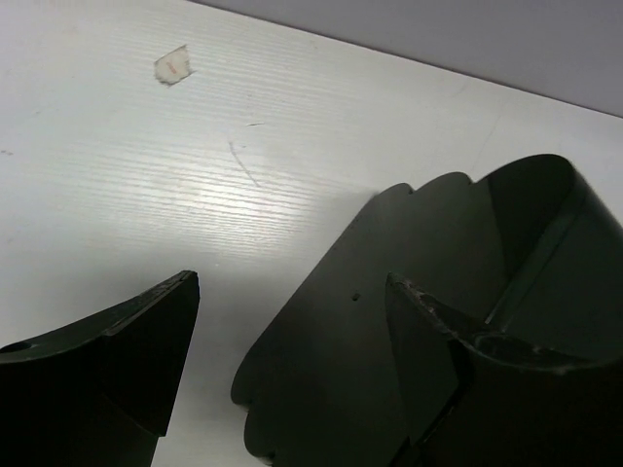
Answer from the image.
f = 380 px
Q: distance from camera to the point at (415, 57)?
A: 33.4 centimetres
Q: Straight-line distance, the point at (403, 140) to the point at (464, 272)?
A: 20.4 centimetres
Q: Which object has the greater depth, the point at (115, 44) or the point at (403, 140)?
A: the point at (403, 140)
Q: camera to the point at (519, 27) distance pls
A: 27.9 centimetres
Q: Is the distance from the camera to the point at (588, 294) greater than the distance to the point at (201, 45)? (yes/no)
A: no
